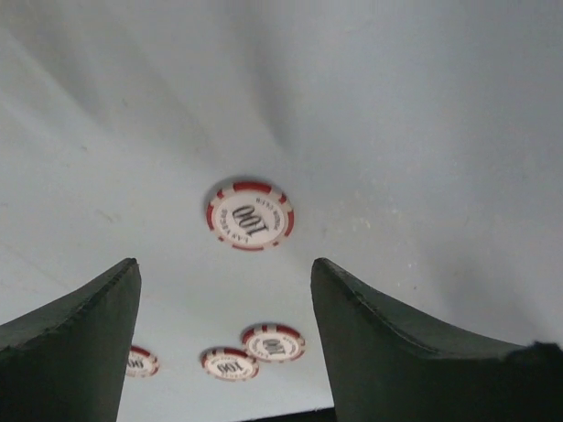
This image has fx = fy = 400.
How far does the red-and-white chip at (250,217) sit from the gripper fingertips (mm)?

41

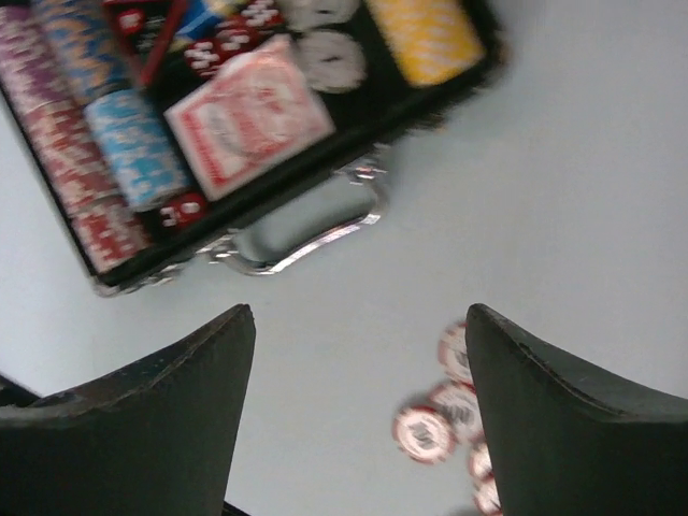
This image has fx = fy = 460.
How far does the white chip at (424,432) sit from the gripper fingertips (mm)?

181

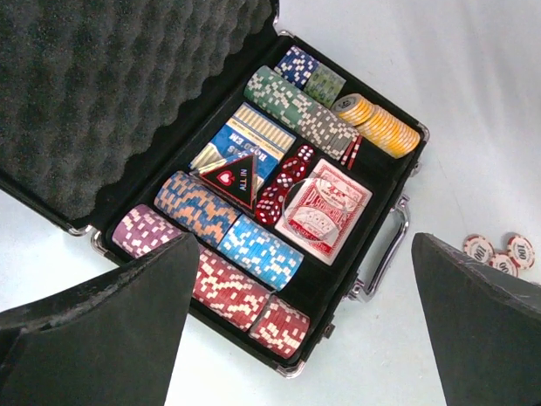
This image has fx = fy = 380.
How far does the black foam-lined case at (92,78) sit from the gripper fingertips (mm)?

195

